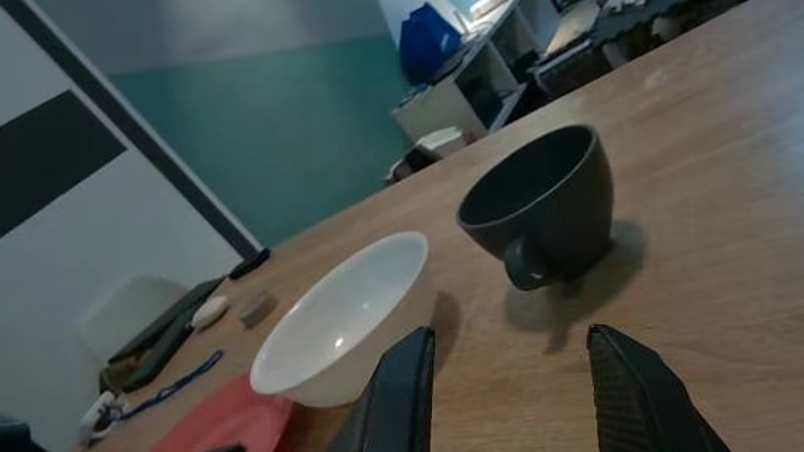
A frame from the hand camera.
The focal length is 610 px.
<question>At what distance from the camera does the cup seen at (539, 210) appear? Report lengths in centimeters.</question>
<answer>Approximately 31.7cm</answer>
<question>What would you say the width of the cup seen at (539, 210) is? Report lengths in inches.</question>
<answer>Approximately 3.1in</answer>
